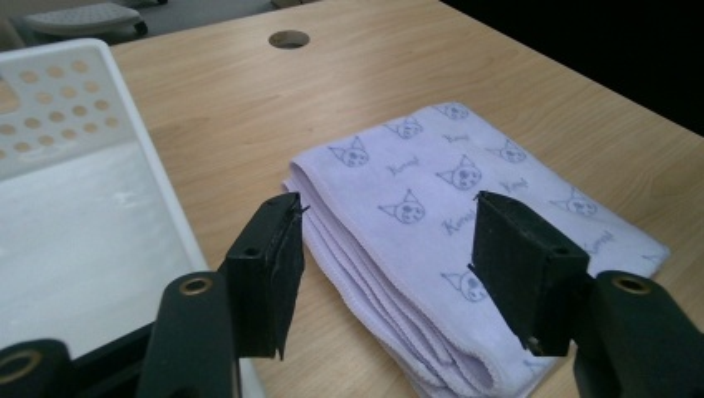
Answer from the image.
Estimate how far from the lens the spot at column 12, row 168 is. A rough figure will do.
Approx. 0.27 meters

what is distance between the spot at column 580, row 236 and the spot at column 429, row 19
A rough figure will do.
Approx. 0.38 meters

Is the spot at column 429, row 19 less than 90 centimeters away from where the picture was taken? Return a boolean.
True

